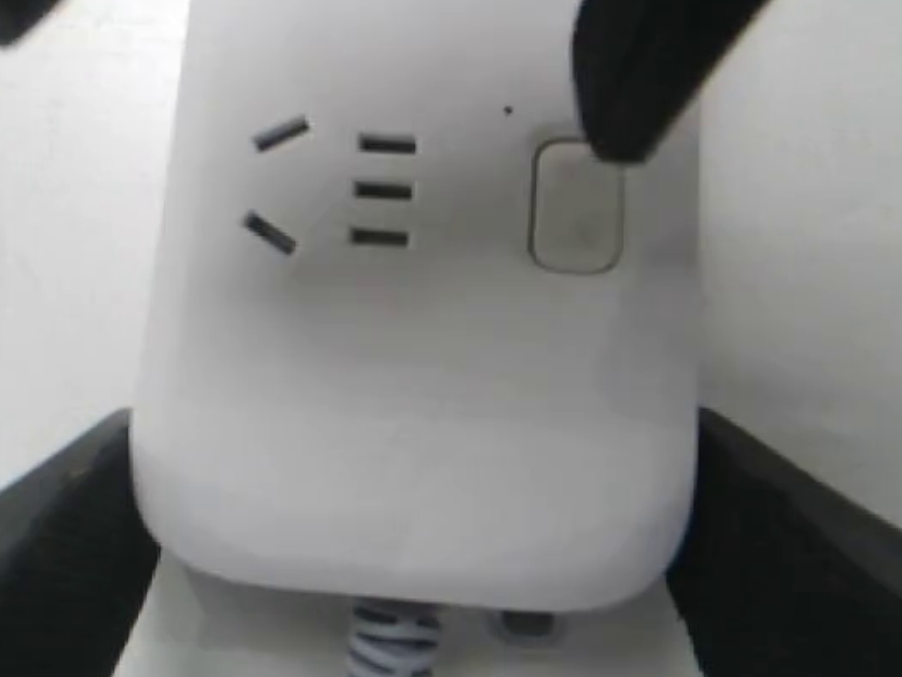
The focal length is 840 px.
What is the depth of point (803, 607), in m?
0.085
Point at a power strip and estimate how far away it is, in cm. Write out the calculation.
Pixel: (417, 390)
Endpoints: (165, 226), (696, 273)
Size in the image = sqrt((696 - 165)**2 + (273 - 226)**2) = 533 px
Actual size ~ 6.7 cm
Depth = focal length * actual size / size in the image = 840 * 6.7 / 533 = 10.6 cm
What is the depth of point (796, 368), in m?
0.133
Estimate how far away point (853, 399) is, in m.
0.132
